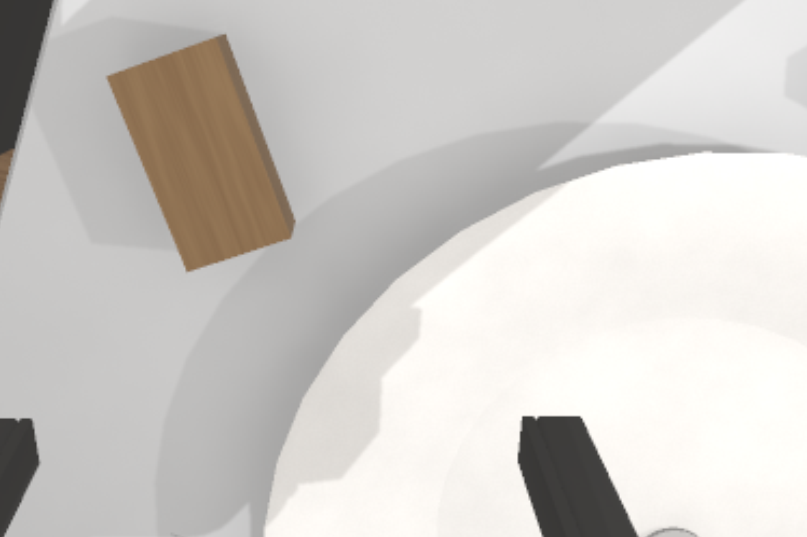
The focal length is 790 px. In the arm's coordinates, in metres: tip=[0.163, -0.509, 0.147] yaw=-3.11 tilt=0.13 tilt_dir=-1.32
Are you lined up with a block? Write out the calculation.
Block: at (203, 152)
Spot straight below the gripper: (306, 262)
Error right in the image ~ -0.028 m
Error up in the image ~ 0.040 m
Image right, in the arm's axes = (cos(yaw), sin(yaw)) = (cos(-3.11), sin(-3.11)) = (-1.000, -0.032)
Image up, in the arm's axes = (-sin(yaw), cos(yaw)) = (0.032, -1.000)
Move = error right * image right + error up * image up = -0.028 * (-1.000, -0.032) + 0.040 * (0.032, -1.000) = (0.029, -0.039) m
Target = tip + move = (0.163, -0.509) + (0.029, -0.039) = (0.192, -0.548) m
Distance to move = sqrt(0.029**2 + (-0.039)**2) = 0.049 m
Lined up (within 0.02 m)? 0.049 >= 0.02, so no
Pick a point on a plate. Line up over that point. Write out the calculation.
Plate: at (730, 412)
Spot straight below the gripper: (306, 262)
Error right in the image ~ 0.137 m
Error up in the image ~ -0.049 m
Image right, in the arm's axes = (cos(yaw), sin(yaw)) = (cos(-3.11), sin(-3.11)) = (-1.000, -0.032)
Image up, in the arm's axes = (-sin(yaw), cos(yaw)) = (0.032, -1.000)
Move = error right * image right + error up * image up = 0.137 * (-1.000, -0.032) + (-0.049) * (0.032, -1.000) = (-0.139, 0.045) m
Target = tip + move = (0.163, -0.509) + (-0.139, 0.045) = (0.024, -0.464) m
Distance to move = sqrt((-0.139)**2 + 0.045**2) = 0.146 m
Lined up before moving (within 0.02 m)? 0.146 >= 0.02, so no
